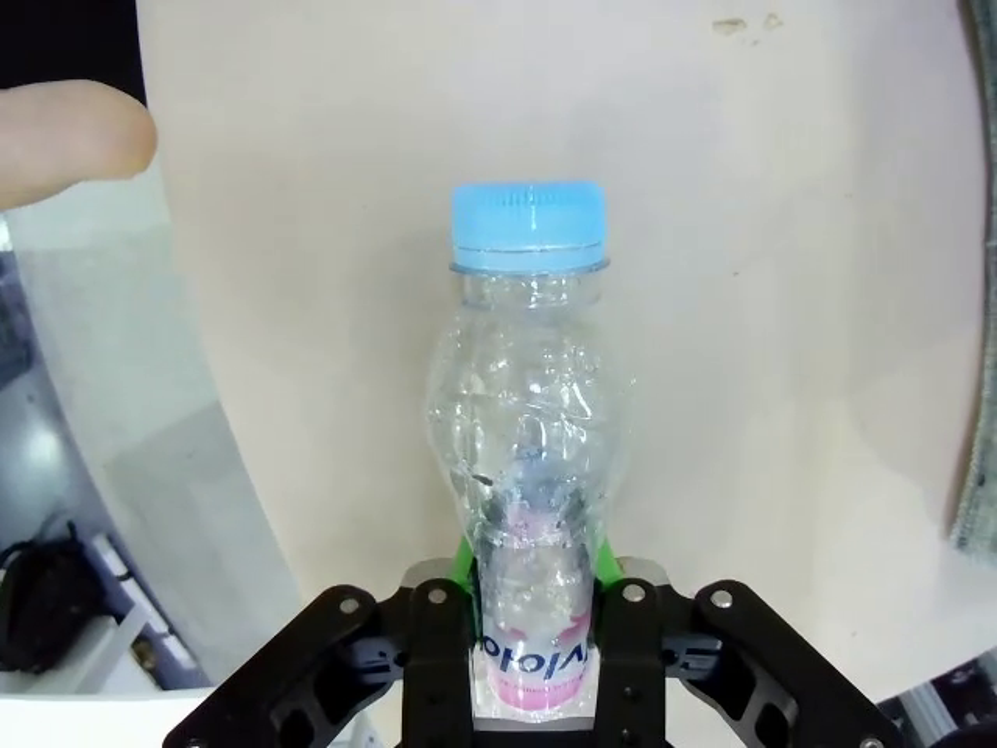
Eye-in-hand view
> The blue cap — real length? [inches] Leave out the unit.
1.2
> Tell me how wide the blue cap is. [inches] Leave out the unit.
0.7
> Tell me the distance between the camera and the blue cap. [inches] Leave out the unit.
3.9
